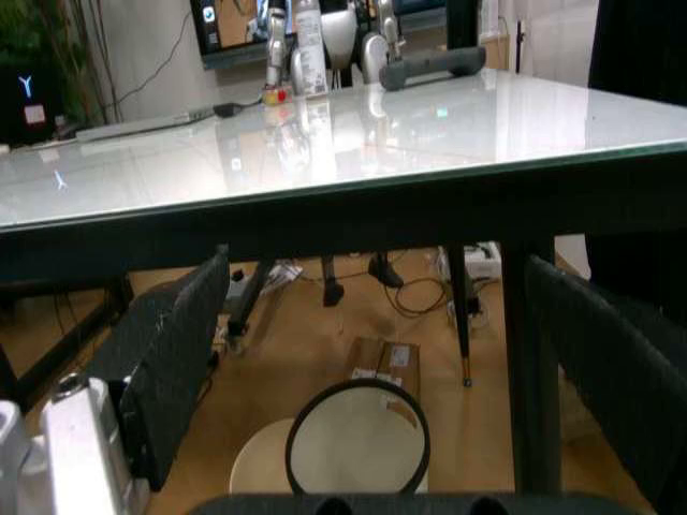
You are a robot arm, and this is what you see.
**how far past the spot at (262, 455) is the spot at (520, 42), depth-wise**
~106 centimeters

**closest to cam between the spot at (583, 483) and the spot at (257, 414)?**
The spot at (583, 483)

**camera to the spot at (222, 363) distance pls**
~148 centimeters

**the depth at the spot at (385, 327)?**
~151 centimeters

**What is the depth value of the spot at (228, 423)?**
~122 centimeters

